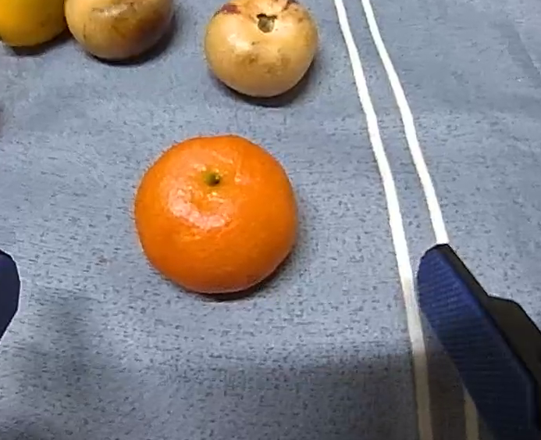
Which of these two is further from the camera: the lone mandarin at pixel [215, 214], the spot at pixel [215, 58]? Answer: The spot at pixel [215, 58]
Tell me the distance from the camera to the pale round fruit at pixel [262, 41]. Roughly is fine. Answer: Approx. 15 cm
please estimate depth for the spot at pixel [160, 297]
Roughly is fine. Answer: Approx. 14 cm
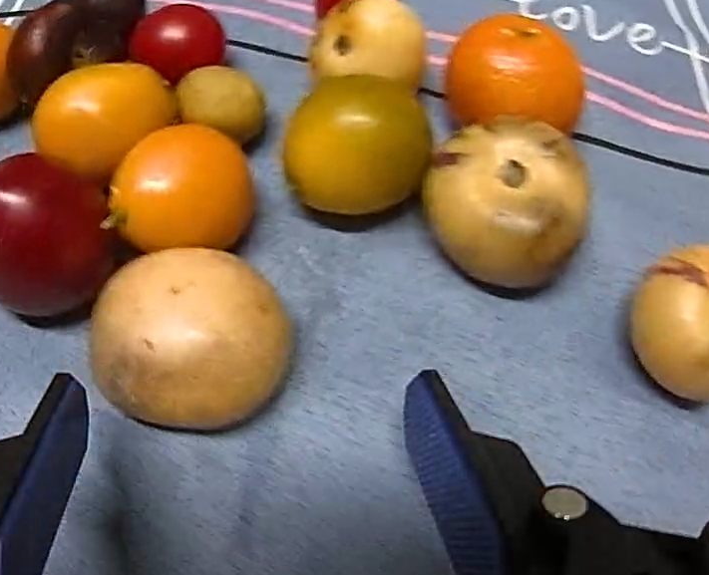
Which of these two is further from the camera: the spot at pixel [380, 201], the spot at pixel [499, 489]? Answer: The spot at pixel [380, 201]
Tell me the distance from the camera to the spot at pixel [190, 56]. Roughly is fine. Answer: Approx. 18 cm
please estimate depth for the pale tan fruit at pixel [191, 338]
Roughly is fine. Answer: Approx. 12 cm
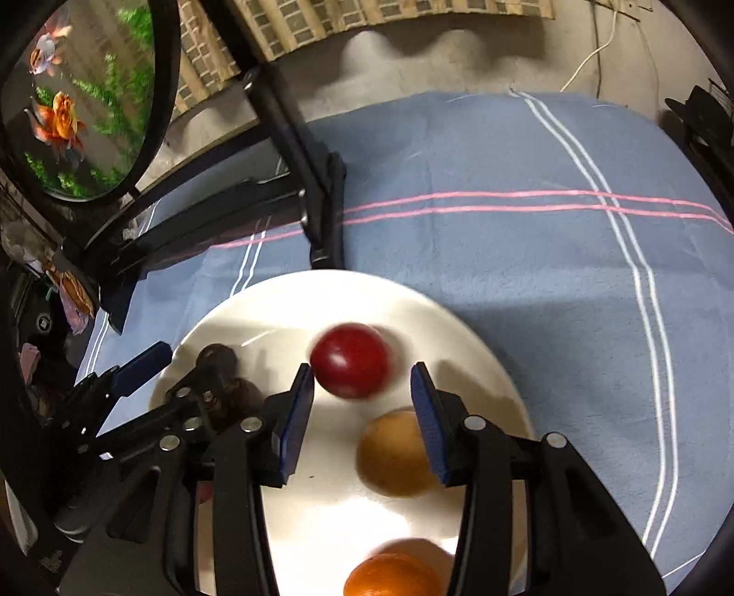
Which of these two is further from the camera: the spot at pixel [508, 428], the spot at pixel [367, 255]? Answer: The spot at pixel [367, 255]
Tell me the distance from the camera to the white plate at pixel [482, 349]. Roughly is fine. Answer: Approx. 12 cm
please estimate depth for the spot at pixel [530, 320]
Roughly is fine. Answer: Approx. 13 cm
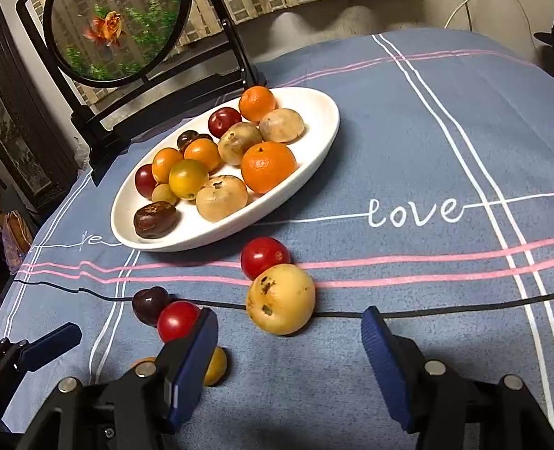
Which of these two is further from the camera: the spot at pixel [383, 295], the spot at pixel [370, 8]? Answer: The spot at pixel [370, 8]
Tell me the distance from the camera to the speckled yellow fruit at pixel [280, 307]. Roughly is fine. Answer: Approx. 13 cm
please estimate depth for the spot at pixel [508, 163]
Roughly is fine. Answer: Approx. 16 cm
